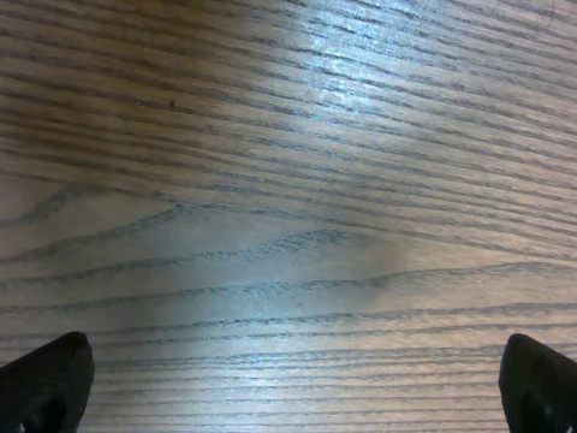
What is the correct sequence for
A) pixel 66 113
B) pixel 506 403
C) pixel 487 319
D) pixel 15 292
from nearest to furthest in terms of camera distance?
1. pixel 506 403
2. pixel 66 113
3. pixel 15 292
4. pixel 487 319

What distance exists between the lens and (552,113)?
0.403ft

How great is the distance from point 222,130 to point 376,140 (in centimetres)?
4.7

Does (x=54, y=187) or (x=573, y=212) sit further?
(x=573, y=212)

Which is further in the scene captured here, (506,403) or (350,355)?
(350,355)

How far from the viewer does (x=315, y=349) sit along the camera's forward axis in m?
0.153

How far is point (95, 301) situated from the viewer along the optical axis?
0.136m

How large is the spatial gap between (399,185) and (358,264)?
3.1cm

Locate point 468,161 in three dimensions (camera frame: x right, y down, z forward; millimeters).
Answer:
(59, -18, 127)

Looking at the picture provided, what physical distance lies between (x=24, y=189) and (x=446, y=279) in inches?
5.73

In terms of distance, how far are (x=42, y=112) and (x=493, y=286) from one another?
0.535 ft

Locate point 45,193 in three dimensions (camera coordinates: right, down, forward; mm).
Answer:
(-75, -7, 119)

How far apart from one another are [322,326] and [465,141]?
0.272ft

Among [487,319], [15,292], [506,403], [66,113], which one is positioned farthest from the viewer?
[487,319]

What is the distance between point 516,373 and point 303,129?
8.3 cm

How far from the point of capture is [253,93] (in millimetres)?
113

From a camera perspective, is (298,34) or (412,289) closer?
(298,34)

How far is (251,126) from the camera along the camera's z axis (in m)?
0.116

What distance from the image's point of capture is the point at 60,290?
133 mm

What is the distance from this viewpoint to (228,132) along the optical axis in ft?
0.383

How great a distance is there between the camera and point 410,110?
0.119m

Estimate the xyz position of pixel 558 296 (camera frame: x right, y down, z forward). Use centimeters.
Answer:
(10.8, 3.2, 15.4)

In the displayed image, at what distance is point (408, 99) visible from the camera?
11.7cm
